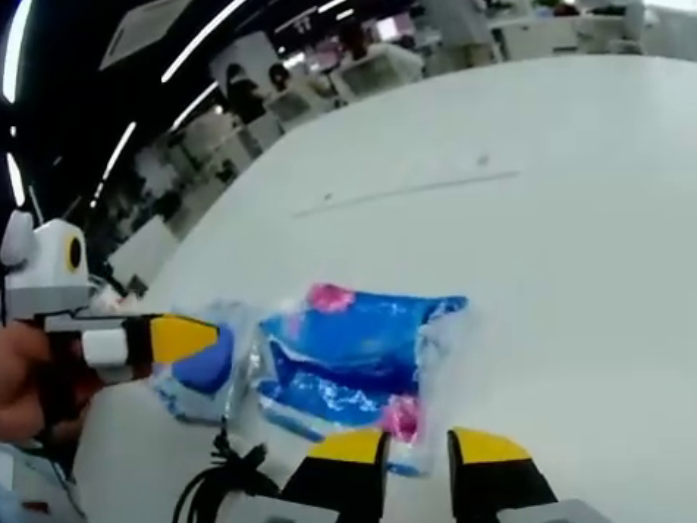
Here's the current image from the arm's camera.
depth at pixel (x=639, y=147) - 0.195 meters
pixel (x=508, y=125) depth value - 0.335 meters
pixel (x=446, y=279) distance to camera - 0.208 meters
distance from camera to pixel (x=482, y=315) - 0.173 meters
